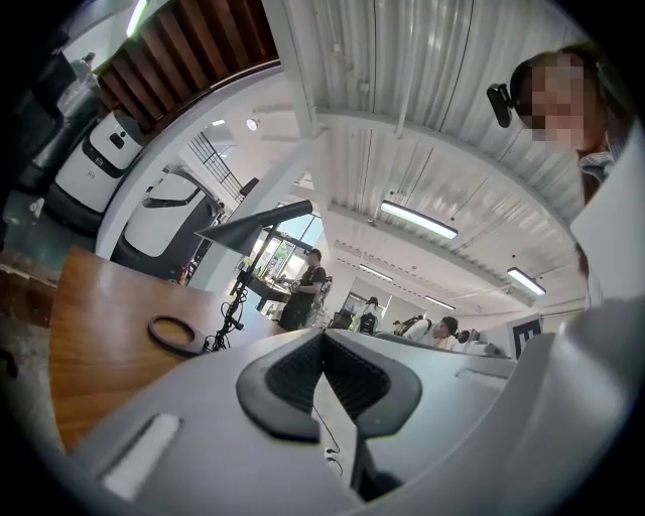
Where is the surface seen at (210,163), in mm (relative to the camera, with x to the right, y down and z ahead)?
(-4778, -3948, 5034)

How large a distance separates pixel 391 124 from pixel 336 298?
4164mm

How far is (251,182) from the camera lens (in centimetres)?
201.2

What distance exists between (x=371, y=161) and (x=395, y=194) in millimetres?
659

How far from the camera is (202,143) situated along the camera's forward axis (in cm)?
428.1

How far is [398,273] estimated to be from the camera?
4251 millimetres

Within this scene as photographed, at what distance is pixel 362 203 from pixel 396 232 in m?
0.910

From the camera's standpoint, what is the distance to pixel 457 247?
237.2 cm

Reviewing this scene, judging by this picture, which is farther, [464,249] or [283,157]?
[464,249]

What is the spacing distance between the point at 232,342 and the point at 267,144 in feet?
22.072

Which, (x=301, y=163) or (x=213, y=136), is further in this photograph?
(x=213, y=136)

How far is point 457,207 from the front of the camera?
1737mm

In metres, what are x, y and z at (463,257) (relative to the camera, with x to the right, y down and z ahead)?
(2.905, 0.029, 2.482)

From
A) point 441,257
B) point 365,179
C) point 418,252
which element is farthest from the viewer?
point 418,252

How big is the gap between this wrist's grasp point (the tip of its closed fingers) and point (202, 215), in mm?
1745

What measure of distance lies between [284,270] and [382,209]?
5003 mm

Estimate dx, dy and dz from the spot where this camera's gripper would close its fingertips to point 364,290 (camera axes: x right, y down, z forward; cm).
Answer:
(128.7, 101.6, 441.7)

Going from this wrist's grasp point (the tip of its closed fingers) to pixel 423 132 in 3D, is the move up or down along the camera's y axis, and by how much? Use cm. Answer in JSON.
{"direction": "up", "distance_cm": 128.1}

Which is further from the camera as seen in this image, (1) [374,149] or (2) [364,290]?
(2) [364,290]

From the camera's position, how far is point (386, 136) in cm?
148.5

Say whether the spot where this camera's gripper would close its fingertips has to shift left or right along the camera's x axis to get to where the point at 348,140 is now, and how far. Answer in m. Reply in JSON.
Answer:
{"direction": "right", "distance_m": 0.350}

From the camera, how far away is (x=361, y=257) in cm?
440.7

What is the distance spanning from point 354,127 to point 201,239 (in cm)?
223.4

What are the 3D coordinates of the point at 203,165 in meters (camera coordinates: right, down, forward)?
(-4.822, -3.667, 4.691)

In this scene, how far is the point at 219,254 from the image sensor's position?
1246mm

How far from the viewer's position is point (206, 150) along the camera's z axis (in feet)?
15.031

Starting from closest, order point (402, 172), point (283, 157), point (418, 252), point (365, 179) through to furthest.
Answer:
point (283, 157) < point (402, 172) < point (365, 179) < point (418, 252)
